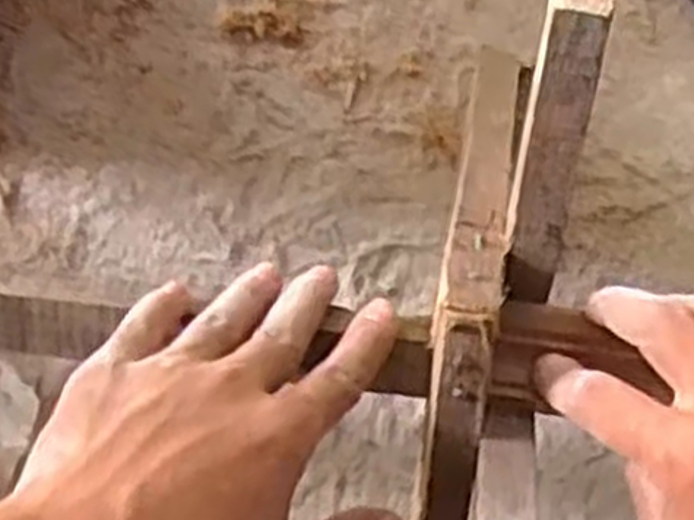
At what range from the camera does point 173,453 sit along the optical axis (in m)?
0.359

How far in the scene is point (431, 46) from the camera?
59.4cm

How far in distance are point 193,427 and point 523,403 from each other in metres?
0.130

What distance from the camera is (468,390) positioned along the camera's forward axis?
0.408 m

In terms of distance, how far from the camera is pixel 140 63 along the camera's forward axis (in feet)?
1.974

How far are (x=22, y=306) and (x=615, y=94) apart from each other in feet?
0.997

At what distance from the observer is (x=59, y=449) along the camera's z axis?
1.188 feet

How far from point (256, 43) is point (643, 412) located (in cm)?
31.2

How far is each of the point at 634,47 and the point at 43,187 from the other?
304mm

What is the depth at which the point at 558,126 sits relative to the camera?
407 mm

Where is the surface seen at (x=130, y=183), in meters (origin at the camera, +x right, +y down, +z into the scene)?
(-0.106, -0.038, 0.583)

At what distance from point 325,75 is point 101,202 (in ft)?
0.418

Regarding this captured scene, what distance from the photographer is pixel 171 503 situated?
349mm

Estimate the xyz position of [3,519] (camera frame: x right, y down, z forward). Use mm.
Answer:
(-95, 72, 332)

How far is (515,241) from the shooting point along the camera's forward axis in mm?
434

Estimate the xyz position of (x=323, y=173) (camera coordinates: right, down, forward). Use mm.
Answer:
(-11, -43, 579)

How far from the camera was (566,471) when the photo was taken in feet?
1.741
